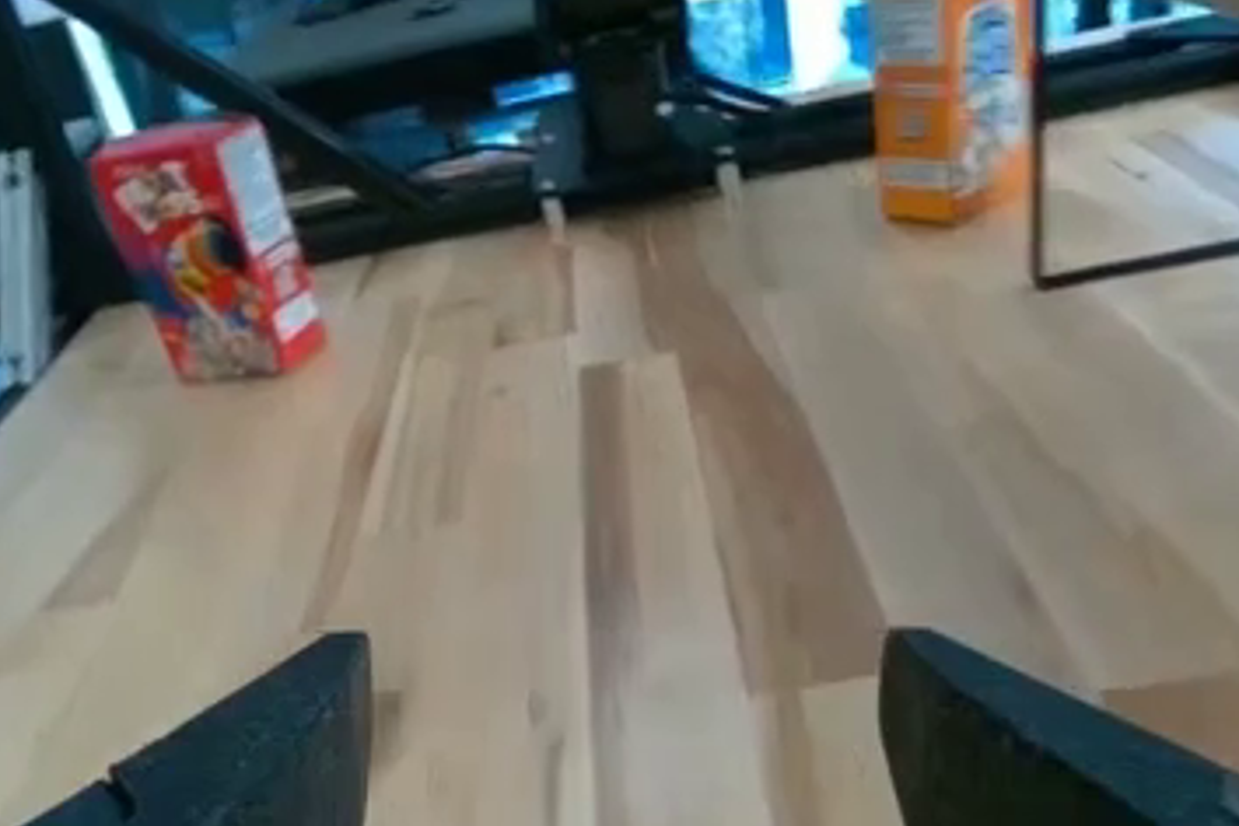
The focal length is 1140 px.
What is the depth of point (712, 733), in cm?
30.9
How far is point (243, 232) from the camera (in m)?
0.551
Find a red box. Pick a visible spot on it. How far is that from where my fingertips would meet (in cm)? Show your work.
Where the fingertips would meet: at (639, 675), depth ≈ 10.9 cm
Red box: at (180, 176), depth ≈ 54.5 cm
Ahead = object depth − fingertip depth = 54.5 − 10.9 = 43.6 cm
Right of the fingertips ≈ -17.9 cm
Down from the fingertips ≈ -16.6 cm
Straight-line distance = √(ahead² + right² + down²) = √(43.6² + (-17.9)² + (-16.6)²) = 50.0 cm
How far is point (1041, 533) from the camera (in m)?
0.353
